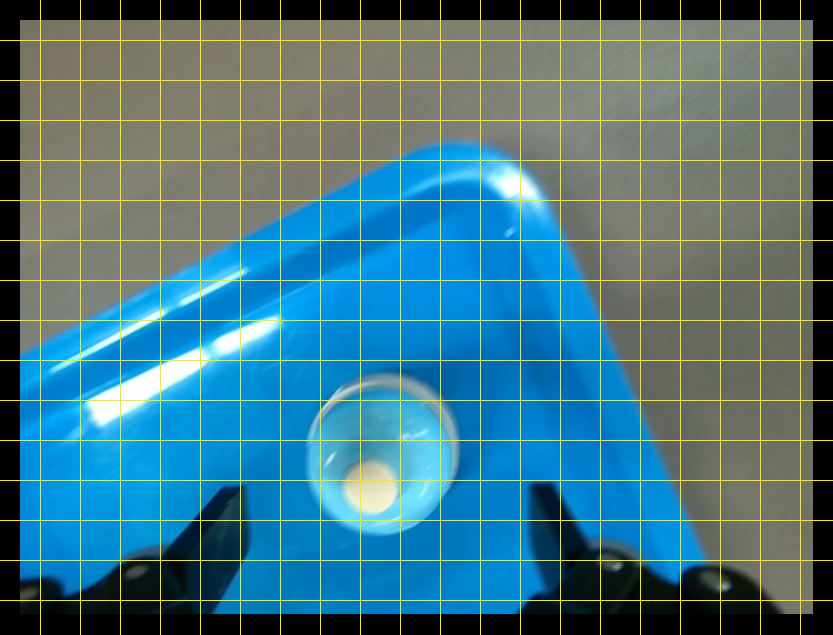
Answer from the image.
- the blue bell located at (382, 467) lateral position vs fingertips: 2 mm left
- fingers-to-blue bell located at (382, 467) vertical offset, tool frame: 5 mm up
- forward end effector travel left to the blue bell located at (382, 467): 10 mm
